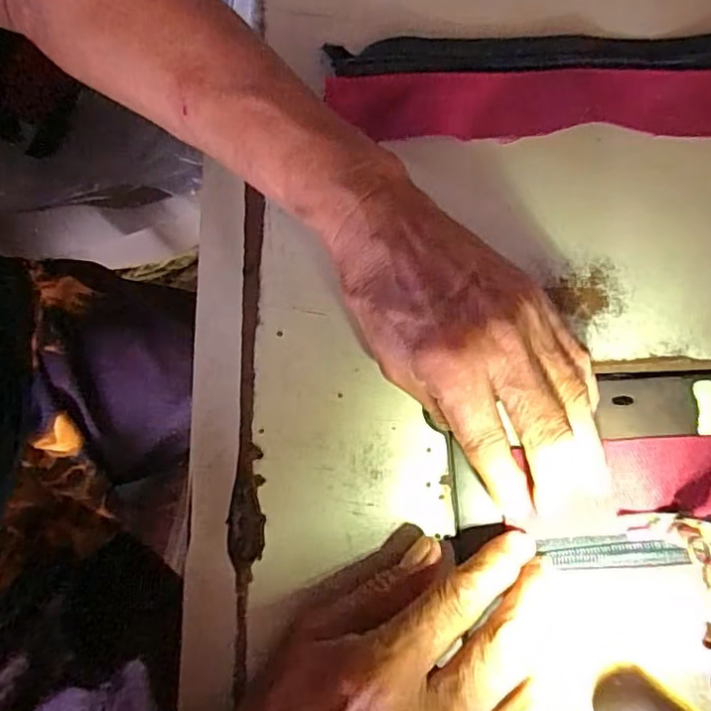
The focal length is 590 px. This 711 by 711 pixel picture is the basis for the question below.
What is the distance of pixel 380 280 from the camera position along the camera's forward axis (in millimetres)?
239

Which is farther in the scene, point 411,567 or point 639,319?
point 639,319

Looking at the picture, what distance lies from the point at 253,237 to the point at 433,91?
124 millimetres

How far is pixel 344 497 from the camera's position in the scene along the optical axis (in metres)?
0.272

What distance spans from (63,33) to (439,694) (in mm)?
318

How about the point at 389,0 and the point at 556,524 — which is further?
the point at 389,0

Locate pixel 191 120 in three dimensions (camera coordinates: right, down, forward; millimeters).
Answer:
(-76, -111, 262)

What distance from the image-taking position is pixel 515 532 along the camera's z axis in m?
0.262

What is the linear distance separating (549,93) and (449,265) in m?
0.140

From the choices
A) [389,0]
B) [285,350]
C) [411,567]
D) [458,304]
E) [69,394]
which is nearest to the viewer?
[458,304]

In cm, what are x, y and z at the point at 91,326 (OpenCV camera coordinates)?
(-19.2, -2.5, 43.0)

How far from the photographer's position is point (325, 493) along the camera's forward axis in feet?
0.894

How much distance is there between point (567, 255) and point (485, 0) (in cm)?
16.0

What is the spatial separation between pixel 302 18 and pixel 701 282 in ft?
0.842

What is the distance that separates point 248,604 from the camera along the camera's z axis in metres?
0.265

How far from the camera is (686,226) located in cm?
29.6

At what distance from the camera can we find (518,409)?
0.230 meters

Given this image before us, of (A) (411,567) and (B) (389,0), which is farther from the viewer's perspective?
(B) (389,0)

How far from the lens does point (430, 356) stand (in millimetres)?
222

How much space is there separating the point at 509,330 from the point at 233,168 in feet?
0.490

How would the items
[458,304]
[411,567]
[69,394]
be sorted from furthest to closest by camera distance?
[69,394] > [411,567] > [458,304]

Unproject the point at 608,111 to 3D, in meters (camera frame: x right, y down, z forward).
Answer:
(0.133, -0.130, 0.295)

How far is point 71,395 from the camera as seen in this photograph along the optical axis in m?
0.426
